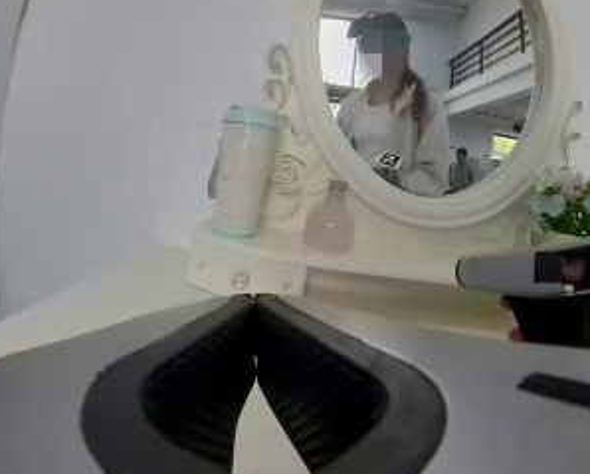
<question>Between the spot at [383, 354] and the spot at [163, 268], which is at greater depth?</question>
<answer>the spot at [163, 268]</answer>
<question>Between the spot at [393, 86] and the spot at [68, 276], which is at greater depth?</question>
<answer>the spot at [68, 276]</answer>
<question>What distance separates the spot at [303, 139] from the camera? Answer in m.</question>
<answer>about 0.49 m</answer>
